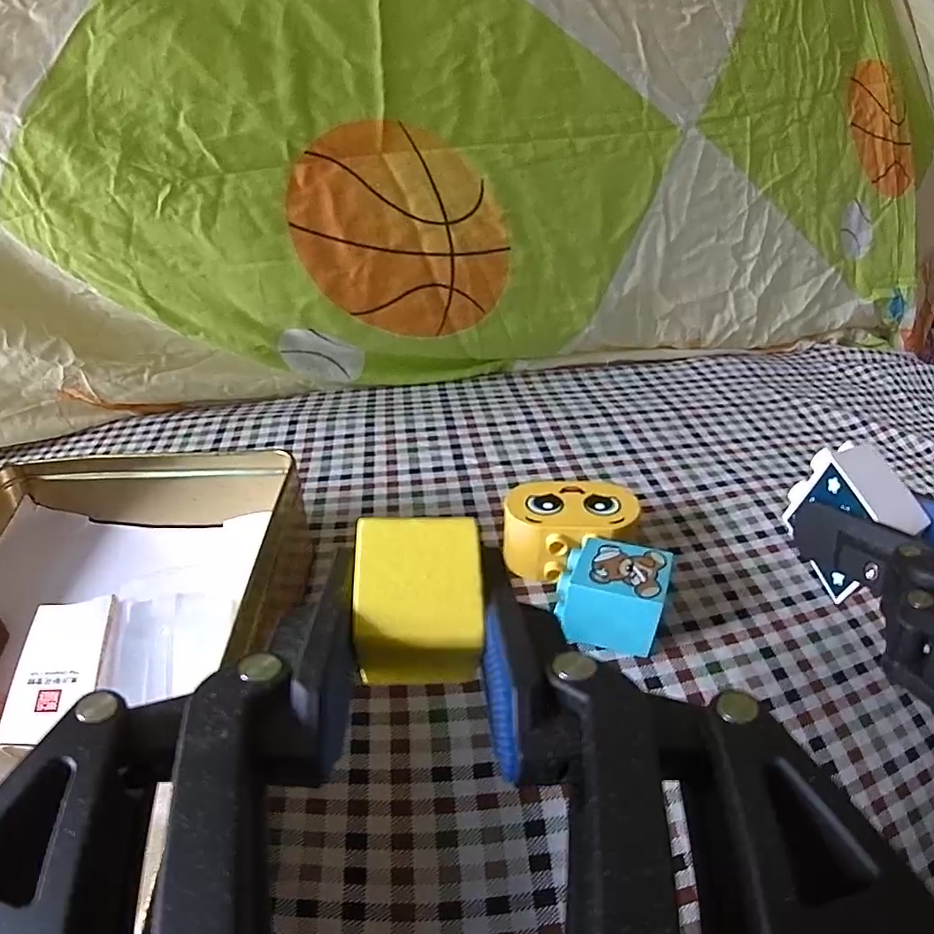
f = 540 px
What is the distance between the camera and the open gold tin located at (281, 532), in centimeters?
Approx. 21.0 centimeters.
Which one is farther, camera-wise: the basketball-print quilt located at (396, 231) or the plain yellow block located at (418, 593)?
The basketball-print quilt.
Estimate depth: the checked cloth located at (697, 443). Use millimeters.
Approx. 328 millimeters.
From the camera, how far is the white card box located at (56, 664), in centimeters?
Approx. 15.4 centimeters.
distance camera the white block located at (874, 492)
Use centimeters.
Approx. 11.9 centimeters.
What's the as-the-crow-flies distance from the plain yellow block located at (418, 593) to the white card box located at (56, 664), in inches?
Approx. 6.2 inches.
